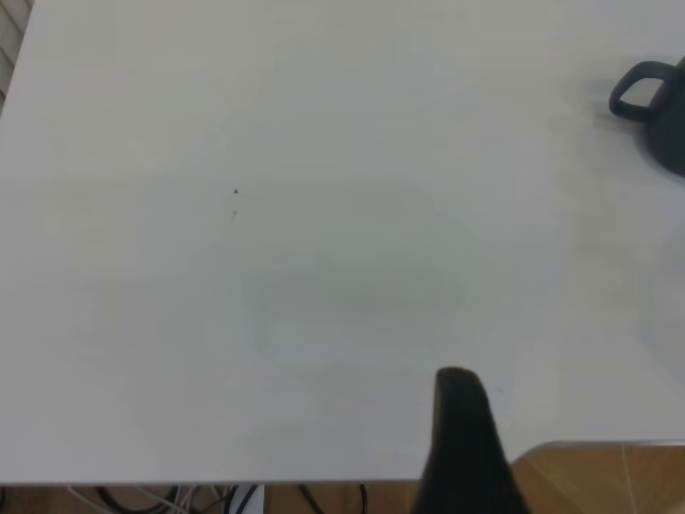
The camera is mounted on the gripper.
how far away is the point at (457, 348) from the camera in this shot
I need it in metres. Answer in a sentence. The camera is separated from the point at (457, 348) by 0.488 metres.
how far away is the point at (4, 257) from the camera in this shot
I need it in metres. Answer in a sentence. The camera is separated from the point at (4, 257) by 0.530 metres.
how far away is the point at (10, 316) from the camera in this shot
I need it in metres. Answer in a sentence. The camera is separated from the point at (10, 316) by 0.509 metres.
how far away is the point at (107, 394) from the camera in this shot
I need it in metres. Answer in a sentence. The camera is separated from the point at (107, 394) by 0.481 metres.
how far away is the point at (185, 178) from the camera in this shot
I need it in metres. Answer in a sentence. The camera is separated from the point at (185, 178) by 0.558 metres.
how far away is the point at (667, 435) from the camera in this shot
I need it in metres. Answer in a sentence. The camera is separated from the point at (667, 435) by 0.458 metres.
